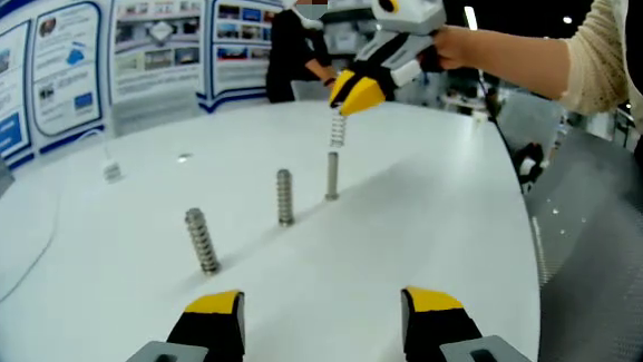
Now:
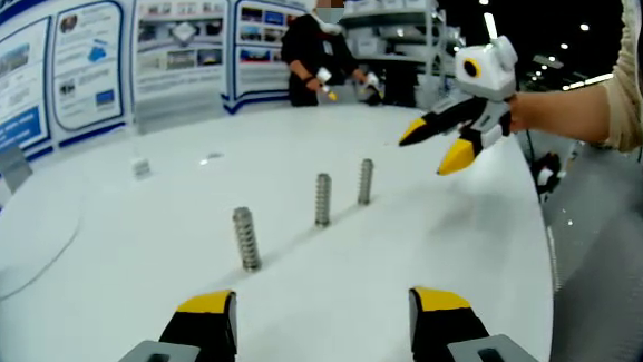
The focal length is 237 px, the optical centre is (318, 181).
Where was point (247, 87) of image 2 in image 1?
[225, 85]
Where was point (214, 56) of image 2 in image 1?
[191, 54]
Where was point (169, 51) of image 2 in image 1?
[147, 51]
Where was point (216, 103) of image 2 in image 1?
[192, 102]
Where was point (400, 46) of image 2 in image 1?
hidden
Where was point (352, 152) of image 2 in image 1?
[325, 146]
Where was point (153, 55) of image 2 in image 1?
[130, 55]
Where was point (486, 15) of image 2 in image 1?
[466, 8]
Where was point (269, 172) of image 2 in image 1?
[237, 169]
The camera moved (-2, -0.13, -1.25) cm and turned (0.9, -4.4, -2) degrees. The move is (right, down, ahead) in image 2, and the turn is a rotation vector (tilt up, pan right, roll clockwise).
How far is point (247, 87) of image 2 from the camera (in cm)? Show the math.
Same point in image 1: (225, 85)
Lens distortion: too large to triangulate
Depth ≈ 219.5 cm
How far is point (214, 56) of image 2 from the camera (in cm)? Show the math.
Same point in image 1: (191, 54)
Lens distortion: too large to triangulate
Depth ≈ 181.7 cm
